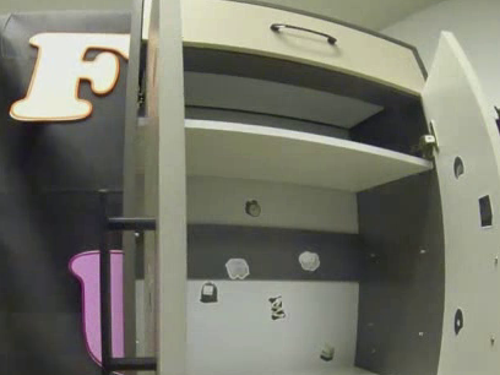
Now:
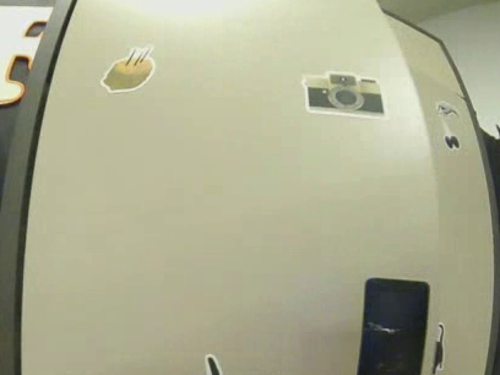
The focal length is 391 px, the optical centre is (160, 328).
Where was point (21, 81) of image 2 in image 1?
[88, 99]
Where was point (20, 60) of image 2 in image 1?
[83, 82]
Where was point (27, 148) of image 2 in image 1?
[133, 165]
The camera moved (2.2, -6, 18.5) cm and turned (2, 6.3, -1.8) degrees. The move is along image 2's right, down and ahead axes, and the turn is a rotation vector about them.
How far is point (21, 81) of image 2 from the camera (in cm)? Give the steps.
Same point in image 1: (88, 99)
Lens distortion: too large to triangulate
Depth by eye ≈ 51.3 cm
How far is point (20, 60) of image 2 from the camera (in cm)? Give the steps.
Same point in image 1: (83, 82)
Lens distortion: too large to triangulate
Depth by eye ≈ 50.5 cm
